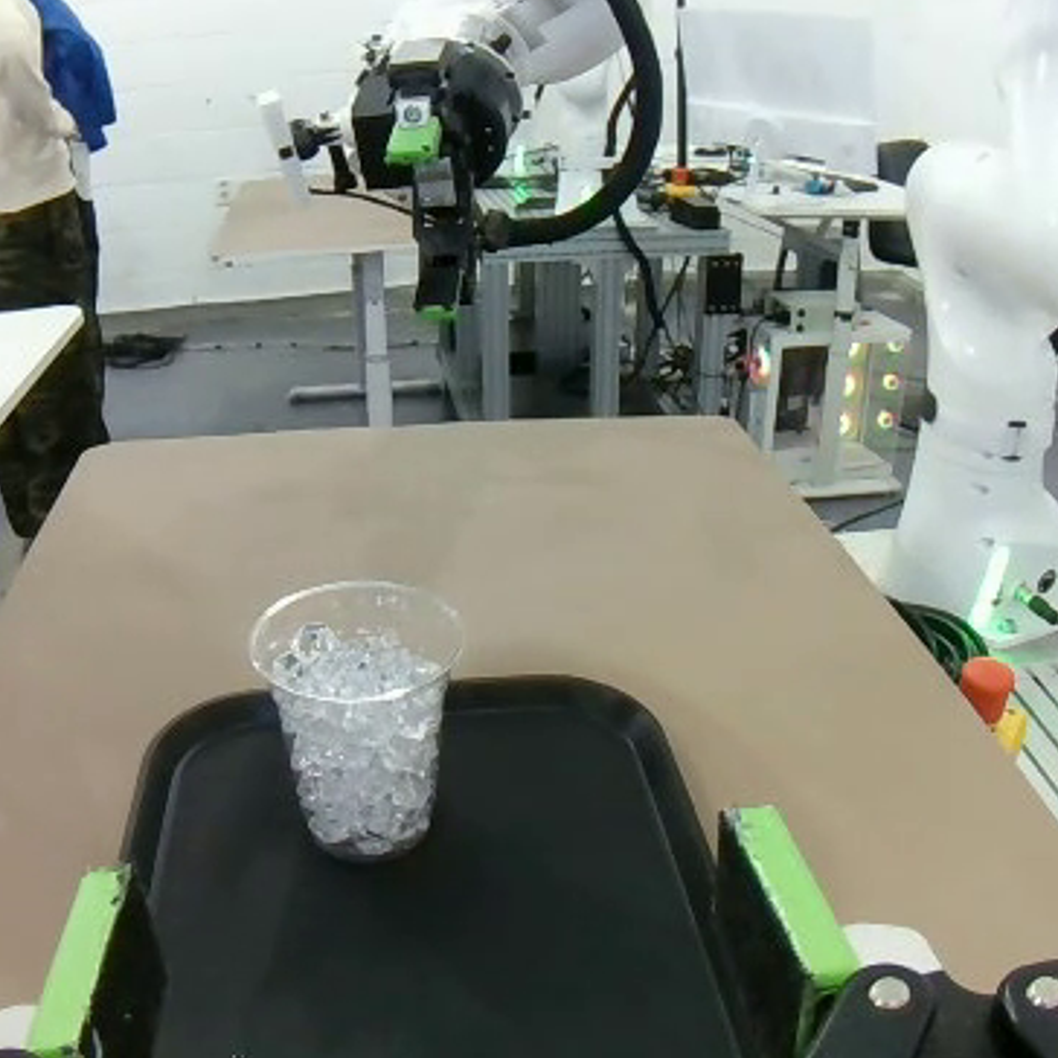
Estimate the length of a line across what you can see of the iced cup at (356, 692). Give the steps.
True size ≈ 12.6 cm
Edges: (356, 582), (356, 858)
Size in the image = 858 - 582 = 276 px
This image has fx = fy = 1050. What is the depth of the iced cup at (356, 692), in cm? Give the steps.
Distance = focal length * true size / size in the image = 1050 * 12.6 / 276 = 47.9 cm
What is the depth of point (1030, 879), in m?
0.441
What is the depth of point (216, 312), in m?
4.218
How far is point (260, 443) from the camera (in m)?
0.896
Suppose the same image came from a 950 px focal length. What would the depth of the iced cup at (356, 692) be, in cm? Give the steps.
Distance = focal length * true size / size in the image = 950 * 12.6 / 276 = 43.4 cm
